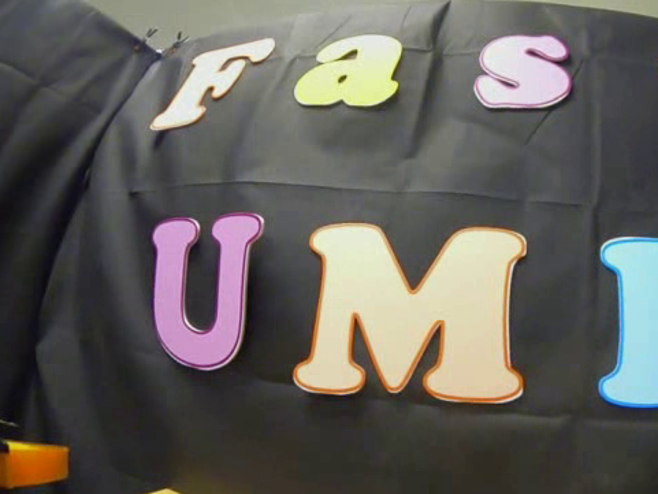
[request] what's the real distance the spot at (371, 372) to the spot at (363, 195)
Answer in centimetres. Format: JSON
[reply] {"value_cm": 37.9}
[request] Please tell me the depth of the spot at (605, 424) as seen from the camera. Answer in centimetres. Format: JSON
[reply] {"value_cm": 54.8}
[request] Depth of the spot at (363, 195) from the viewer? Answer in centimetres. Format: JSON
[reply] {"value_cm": 85.3}
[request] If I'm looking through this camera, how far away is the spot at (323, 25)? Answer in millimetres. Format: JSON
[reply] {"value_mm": 1134}
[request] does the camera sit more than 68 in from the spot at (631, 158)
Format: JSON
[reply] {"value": false}
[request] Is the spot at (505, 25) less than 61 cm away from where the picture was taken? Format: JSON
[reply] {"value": false}
